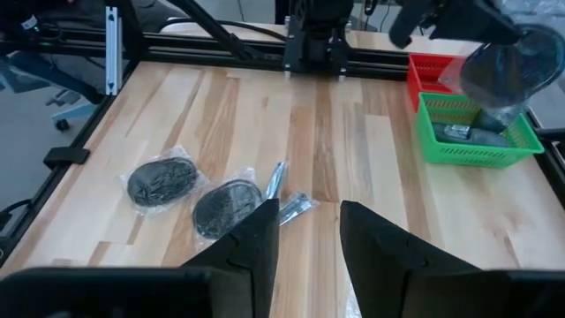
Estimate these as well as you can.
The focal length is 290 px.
The green basket @ (x=477, y=133) — depth (centimeters)? Number only. -> 43.5
How far from the camera would you say the spot at (x=346, y=275) is (centimeters)? Number only. -> 34.6
If I drew a straight line from the spot at (x=152, y=184) to the green basket @ (x=477, y=133), how long would it be (centimeters)? Number only. -> 48.7
Please tell me whether the spot at (x=111, y=137) or the spot at (x=152, y=184) is farther from the camera. -> spot at (x=111, y=137)
From where this photo was taken, how far away is the spot at (x=437, y=105) (centimeters)? Number only. -> 47.6
The spot at (x=327, y=291): more than 20cm from the lens or not? Return a boolean. -> true
Would the spot at (x=417, y=247) be farther from the viewpoint than the spot at (x=14, y=305)? Return a boolean. -> true
